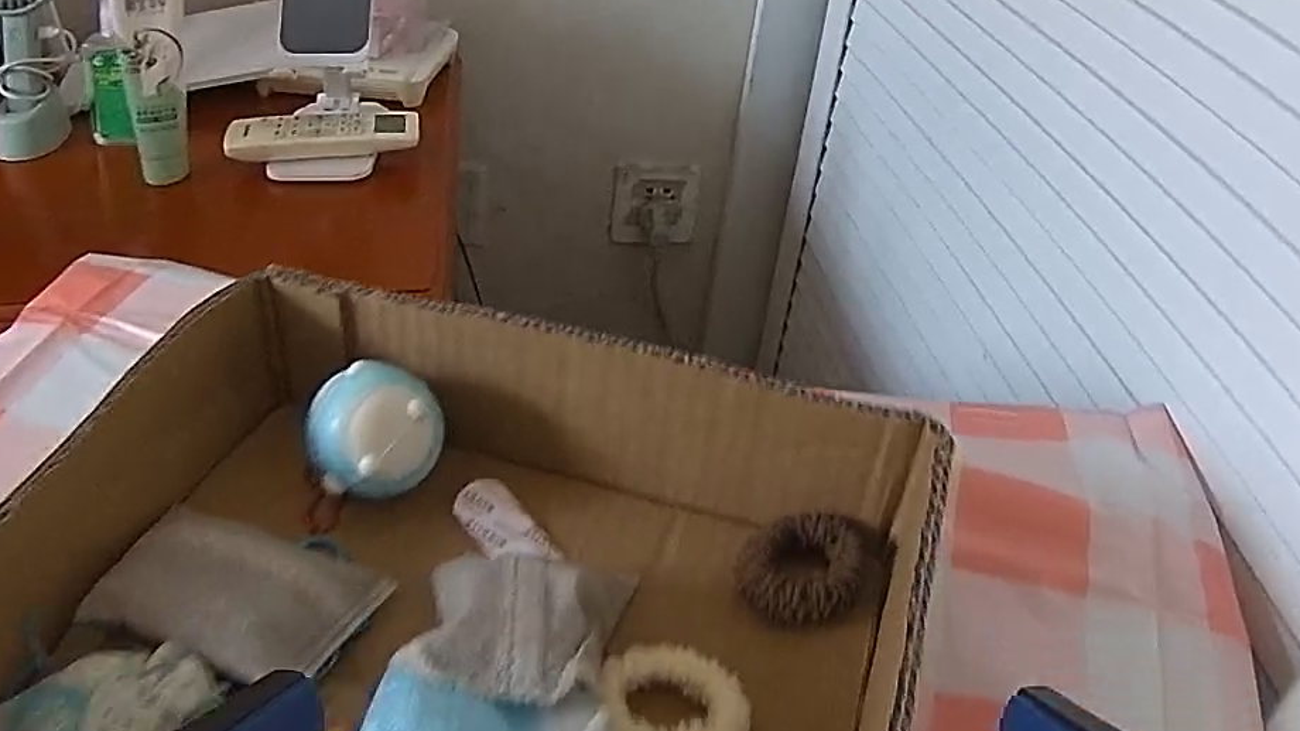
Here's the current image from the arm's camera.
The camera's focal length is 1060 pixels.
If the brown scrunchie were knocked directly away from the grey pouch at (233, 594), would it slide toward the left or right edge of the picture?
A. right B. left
A. right
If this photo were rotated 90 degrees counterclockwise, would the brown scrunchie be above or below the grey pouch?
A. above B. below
A. above
